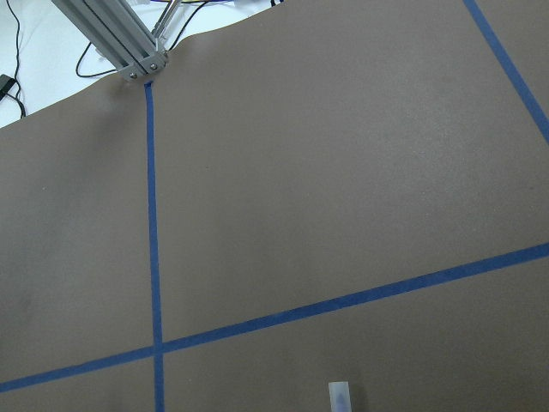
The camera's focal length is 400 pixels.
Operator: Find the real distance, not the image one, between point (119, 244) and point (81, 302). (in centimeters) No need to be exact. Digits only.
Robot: 7
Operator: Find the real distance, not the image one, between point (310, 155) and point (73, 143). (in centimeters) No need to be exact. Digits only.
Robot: 35
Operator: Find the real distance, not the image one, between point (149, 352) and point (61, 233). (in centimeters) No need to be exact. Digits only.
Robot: 21
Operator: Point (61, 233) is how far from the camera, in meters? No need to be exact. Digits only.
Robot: 0.49
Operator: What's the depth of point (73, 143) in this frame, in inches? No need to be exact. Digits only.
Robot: 22
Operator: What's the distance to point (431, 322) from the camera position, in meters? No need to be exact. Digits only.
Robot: 0.31
